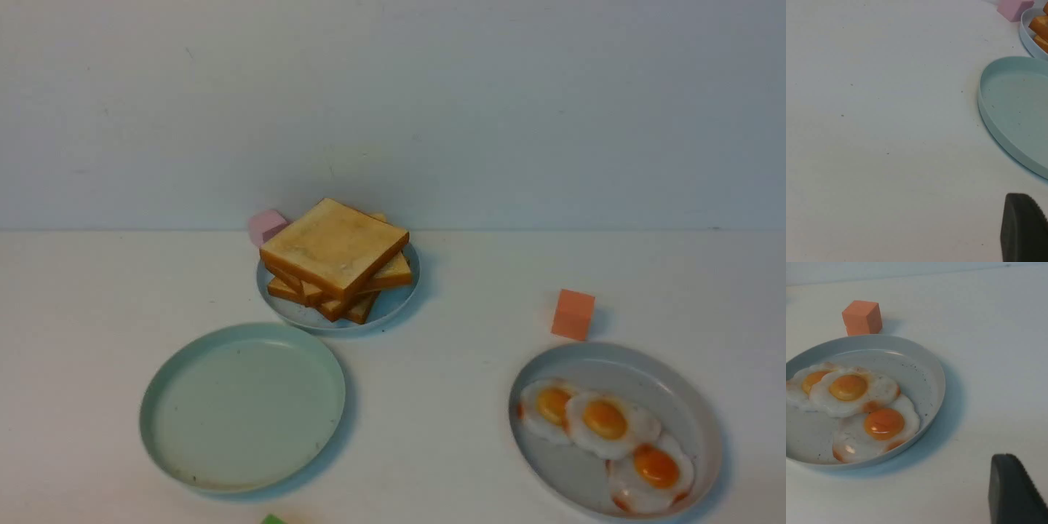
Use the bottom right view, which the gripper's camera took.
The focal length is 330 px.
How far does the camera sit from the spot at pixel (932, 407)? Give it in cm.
It's roughly 31.3 centimeters from the lens.
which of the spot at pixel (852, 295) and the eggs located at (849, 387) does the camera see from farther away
Farther: the spot at pixel (852, 295)
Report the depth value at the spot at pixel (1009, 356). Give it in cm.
Estimated at 36.8 centimeters.
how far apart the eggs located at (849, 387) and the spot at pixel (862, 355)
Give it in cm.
They're about 6.3 centimeters apart.
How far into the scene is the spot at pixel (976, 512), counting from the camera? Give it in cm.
That's 24.0 centimeters.
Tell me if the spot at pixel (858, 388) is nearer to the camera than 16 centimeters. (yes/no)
No.
